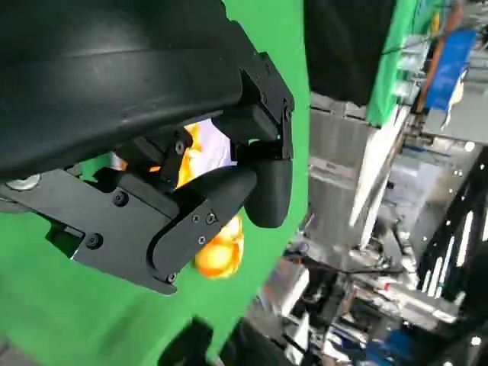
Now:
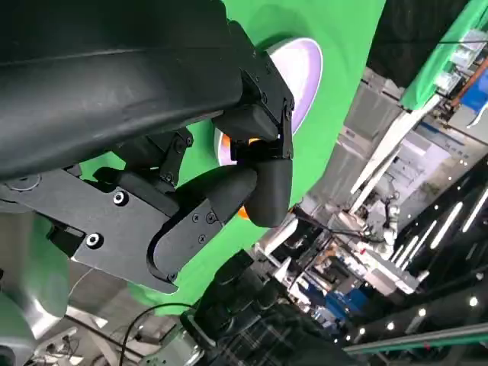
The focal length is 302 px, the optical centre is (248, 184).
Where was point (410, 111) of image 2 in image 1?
[380, 127]
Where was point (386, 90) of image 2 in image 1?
[350, 113]
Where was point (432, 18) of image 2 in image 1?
[367, 34]
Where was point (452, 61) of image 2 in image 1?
[402, 68]
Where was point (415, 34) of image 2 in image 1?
[357, 53]
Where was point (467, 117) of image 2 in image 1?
[438, 118]
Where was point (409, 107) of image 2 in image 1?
[377, 123]
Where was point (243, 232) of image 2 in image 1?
[224, 295]
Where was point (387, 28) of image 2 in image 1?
[329, 54]
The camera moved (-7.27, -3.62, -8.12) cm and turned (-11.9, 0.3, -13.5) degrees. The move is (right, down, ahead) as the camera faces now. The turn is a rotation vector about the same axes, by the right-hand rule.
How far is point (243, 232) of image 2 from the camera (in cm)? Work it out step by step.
Match in image 1: (224, 295)
Lens distortion: small
With the camera's turn undone = (224, 295) rotated by (11.9, -0.3, 13.5) degrees = (207, 220)
Parallax in x = 207 - 243 = -36 px
Pixels from centre = 207 - 248 = -41 px
Depth = (focal length × move right - pixels from centre × move ahead) / parallax = (302 × (-7.27) - (-41) × (-8.12)) / (-36) = (-2195.54 - 332.92) / (-36) = -2528.46 / (-36) = 70.2 cm
